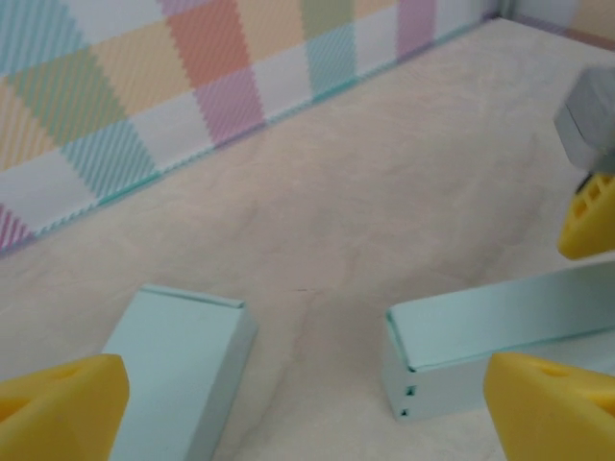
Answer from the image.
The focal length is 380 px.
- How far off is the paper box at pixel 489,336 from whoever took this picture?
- Approximately 20.8 centimeters.
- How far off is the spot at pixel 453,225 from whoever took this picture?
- Approximately 38.7 centimeters.
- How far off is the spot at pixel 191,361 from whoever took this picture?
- Approximately 28.6 centimeters.
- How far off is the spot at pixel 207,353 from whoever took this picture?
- Approximately 28.9 centimeters.
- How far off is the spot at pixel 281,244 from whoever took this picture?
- Approximately 40.2 centimeters.
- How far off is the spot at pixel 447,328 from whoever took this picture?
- Approximately 21.4 centimeters.
